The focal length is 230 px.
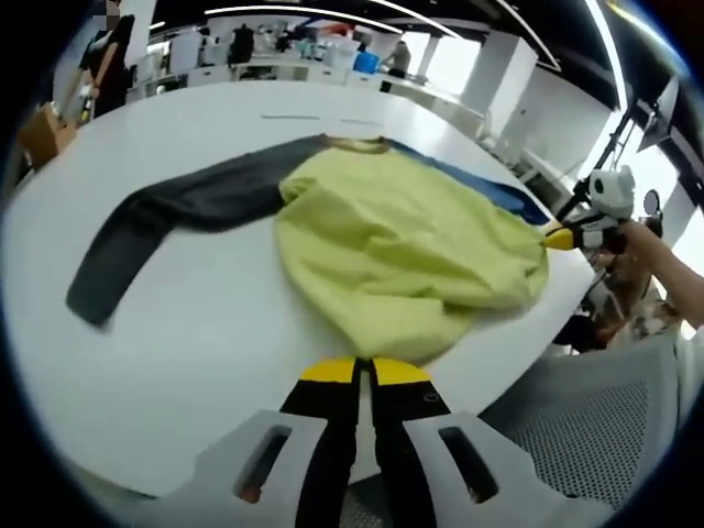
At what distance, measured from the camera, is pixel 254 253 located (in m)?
0.18

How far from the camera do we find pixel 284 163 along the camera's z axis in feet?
0.91

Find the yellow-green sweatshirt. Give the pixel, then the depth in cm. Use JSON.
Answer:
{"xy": [407, 257], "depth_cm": 19.3}

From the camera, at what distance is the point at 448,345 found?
0.17 meters

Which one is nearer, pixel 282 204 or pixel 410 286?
pixel 410 286

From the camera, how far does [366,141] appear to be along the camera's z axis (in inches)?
15.46

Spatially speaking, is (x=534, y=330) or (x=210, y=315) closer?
(x=210, y=315)

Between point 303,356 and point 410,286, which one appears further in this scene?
point 410,286

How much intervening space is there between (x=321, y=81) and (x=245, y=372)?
8.052 feet

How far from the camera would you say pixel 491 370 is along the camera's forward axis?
167mm

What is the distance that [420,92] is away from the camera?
7.540 feet

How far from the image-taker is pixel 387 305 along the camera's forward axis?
161 millimetres

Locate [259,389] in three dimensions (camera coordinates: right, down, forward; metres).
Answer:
(-0.065, 0.082, 0.120)

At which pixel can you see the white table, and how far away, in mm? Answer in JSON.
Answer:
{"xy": [187, 330], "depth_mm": 128}

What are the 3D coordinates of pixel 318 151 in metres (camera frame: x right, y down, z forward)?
(-0.066, -0.164, 0.321)

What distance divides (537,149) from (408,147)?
8.392 feet

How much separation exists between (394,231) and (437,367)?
0.395 feet

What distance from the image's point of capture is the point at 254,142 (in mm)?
315

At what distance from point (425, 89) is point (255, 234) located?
326.4 centimetres
